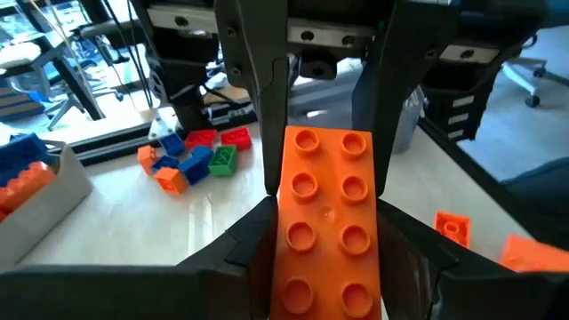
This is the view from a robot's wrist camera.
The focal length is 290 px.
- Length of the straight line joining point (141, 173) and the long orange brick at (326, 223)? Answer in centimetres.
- I'd say 46.4 centimetres.
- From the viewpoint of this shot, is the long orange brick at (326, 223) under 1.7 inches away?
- No.
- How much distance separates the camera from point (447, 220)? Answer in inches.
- The camera is 11.9 inches from point (447, 220).
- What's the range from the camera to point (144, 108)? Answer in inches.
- Around 24.5 inches.
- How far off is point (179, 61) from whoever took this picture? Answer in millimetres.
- Point (179, 61) sits about 165 millimetres away.
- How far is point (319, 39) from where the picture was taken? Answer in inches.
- About 5.6 inches.
